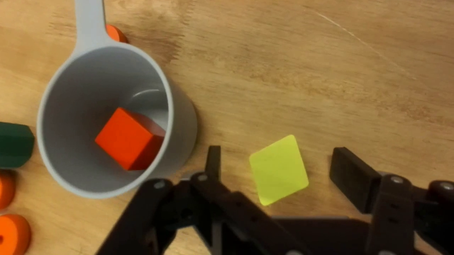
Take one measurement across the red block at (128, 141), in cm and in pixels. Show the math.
Actual size ≈ 2.9 cm
Endpoints: (113, 159), (144, 124)
Size in the image = √((144 - 113)² + (159 - 124)²) = 47 px
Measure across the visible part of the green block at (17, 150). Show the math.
Actual size ≈ 3.7 cm
Endpoints: (17, 124), (17, 168)
Size in the image = 168 - 124 = 44 px
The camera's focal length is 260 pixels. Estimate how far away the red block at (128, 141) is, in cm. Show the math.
Distance = focal length · actual size / size in the image = 260 · 2.9 / 47 = 16.0 cm
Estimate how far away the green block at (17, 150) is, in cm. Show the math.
Distance = focal length · actual size / size in the image = 260 · 3.7 / 44 = 21.9 cm
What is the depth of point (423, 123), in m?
0.159
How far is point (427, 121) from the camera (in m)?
0.158
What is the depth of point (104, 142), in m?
0.163
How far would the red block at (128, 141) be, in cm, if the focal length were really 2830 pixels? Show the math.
Distance = focal length · actual size / size in the image = 2830 · 2.9 / 47 = 174.6 cm
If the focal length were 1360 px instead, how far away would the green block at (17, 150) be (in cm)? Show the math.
Distance = focal length · actual size / size in the image = 1360 · 3.7 / 44 = 114.4 cm
